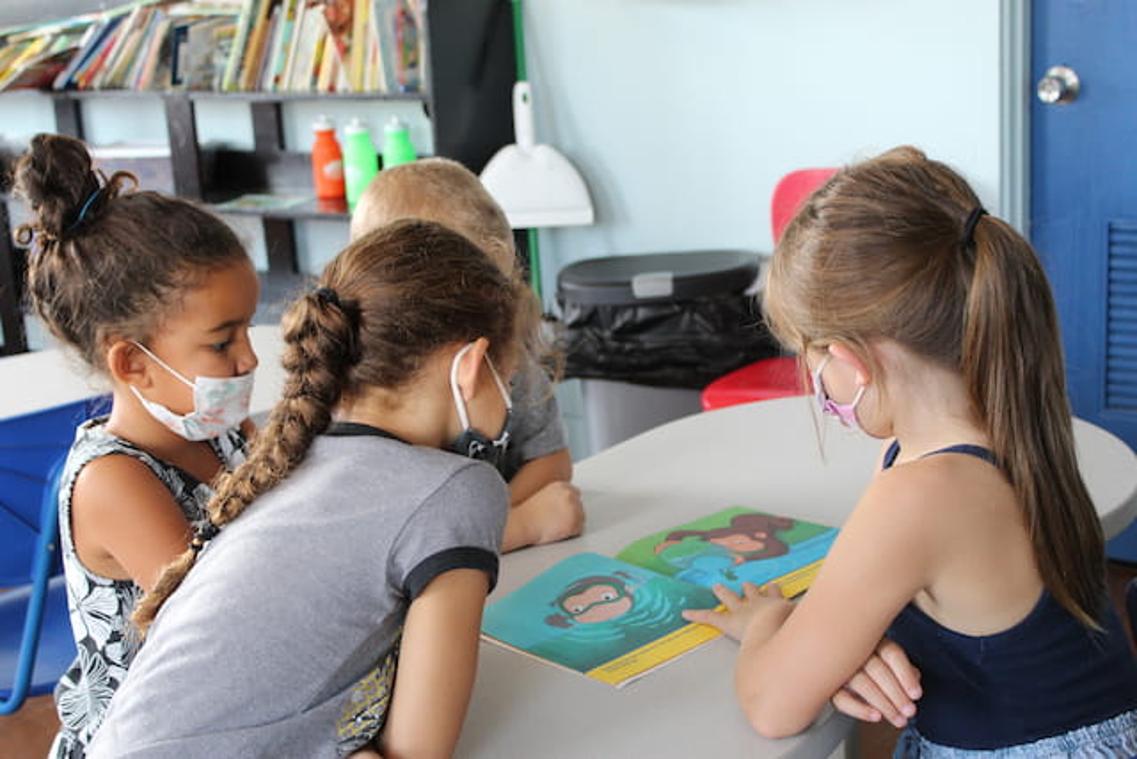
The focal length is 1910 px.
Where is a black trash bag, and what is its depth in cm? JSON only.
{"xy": [663, 340], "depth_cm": 342.1}
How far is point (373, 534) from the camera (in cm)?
166.8
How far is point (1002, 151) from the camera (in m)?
3.286
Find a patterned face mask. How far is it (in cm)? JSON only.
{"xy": [473, 436], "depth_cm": 181.7}
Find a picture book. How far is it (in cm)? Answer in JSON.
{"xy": [652, 592], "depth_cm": 192.4}
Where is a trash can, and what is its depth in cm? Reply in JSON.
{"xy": [656, 333], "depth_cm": 343.3}
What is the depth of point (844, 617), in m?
1.716
